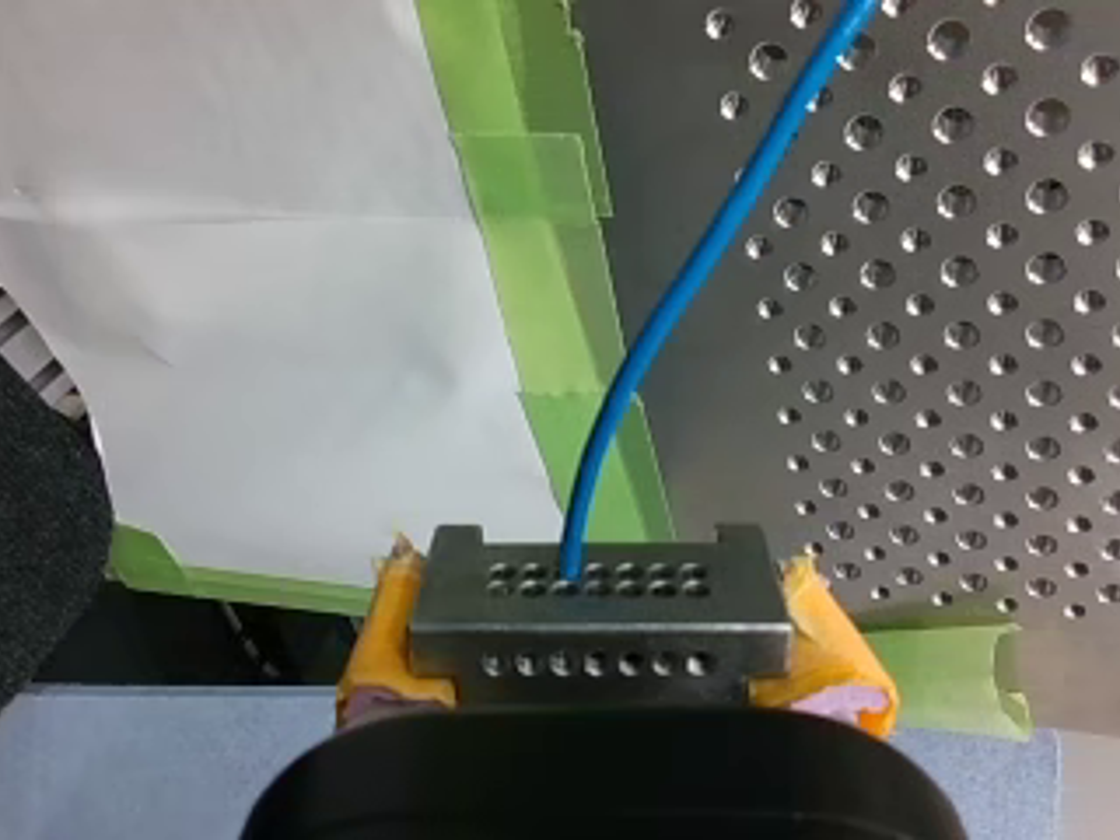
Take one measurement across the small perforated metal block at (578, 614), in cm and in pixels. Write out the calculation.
Actual size ≈ 4.0 cm
Edges: (414, 614), (785, 614)
Apparent size = 785 - 414 = 371 px
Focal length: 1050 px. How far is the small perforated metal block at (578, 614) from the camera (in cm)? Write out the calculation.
Distance from the camera = focal length * actual size / apparent size = 1050 * 4.0 / 371 = 11.3 cm
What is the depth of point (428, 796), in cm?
7.8
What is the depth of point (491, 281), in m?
0.33
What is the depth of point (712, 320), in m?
0.31
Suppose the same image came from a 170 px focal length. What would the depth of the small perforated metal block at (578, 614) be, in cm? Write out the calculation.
Distance from the camera = focal length * actual size / apparent size = 170 * 4.0 / 371 = 1.8 cm
